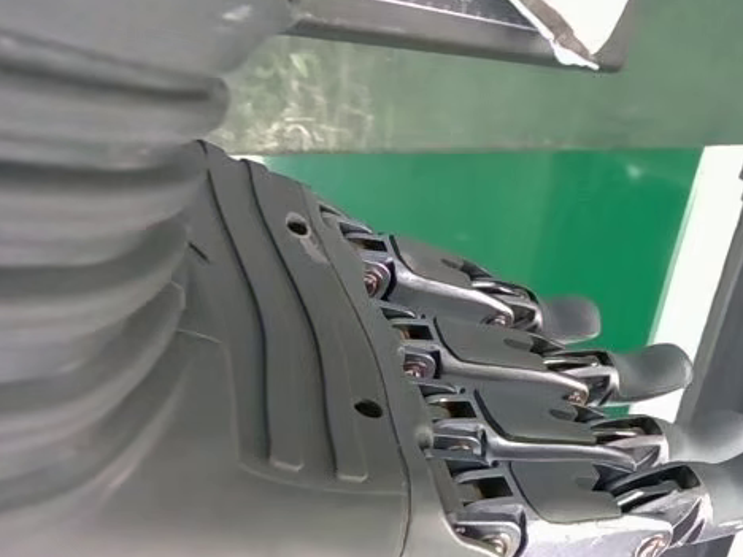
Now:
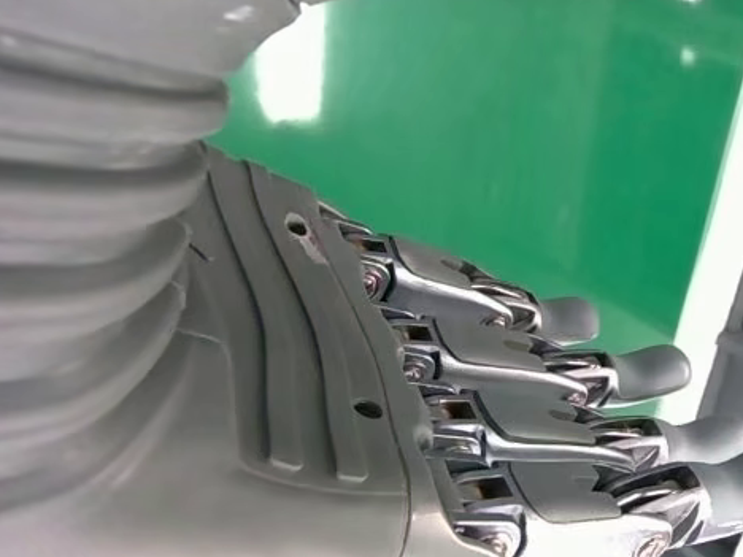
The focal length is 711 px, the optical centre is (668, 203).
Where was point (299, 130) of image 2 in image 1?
hidden
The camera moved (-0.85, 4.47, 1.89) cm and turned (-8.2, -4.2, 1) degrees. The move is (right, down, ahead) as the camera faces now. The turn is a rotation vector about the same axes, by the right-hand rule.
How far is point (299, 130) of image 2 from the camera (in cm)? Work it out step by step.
Same point in image 1: hidden, so can't triangulate
Depth ≈ 33.8 cm
